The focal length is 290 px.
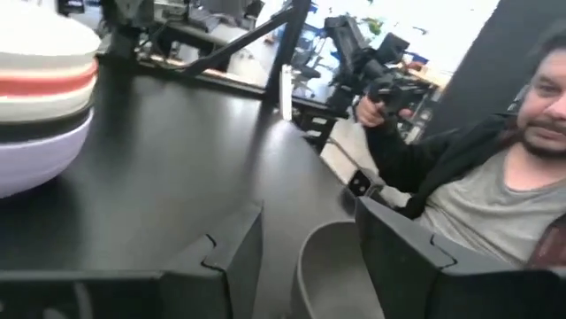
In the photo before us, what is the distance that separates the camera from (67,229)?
0.805 feet

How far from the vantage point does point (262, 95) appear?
0.781 metres

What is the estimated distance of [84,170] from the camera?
310 mm

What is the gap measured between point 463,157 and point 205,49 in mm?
846

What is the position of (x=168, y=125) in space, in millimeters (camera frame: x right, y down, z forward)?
(-188, -59, 461)

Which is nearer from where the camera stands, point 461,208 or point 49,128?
point 49,128

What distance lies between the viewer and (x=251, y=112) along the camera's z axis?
2.140 feet

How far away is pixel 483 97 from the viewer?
1.669 m

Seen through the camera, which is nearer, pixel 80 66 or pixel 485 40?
pixel 80 66

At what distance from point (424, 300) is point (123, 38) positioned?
72.9 cm

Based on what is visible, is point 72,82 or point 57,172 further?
point 57,172

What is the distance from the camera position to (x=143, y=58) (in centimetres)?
65.6

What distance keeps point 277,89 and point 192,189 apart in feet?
1.617

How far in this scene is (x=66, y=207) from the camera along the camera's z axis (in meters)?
0.263

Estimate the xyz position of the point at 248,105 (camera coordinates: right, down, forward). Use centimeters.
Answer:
(-8.7, -13.5, 68.6)

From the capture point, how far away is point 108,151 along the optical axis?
0.354m

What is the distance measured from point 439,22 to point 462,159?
3.238 metres

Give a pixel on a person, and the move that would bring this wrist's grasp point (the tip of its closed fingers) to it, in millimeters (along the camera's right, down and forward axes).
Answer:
[495,177], offset (457, 15, 519)
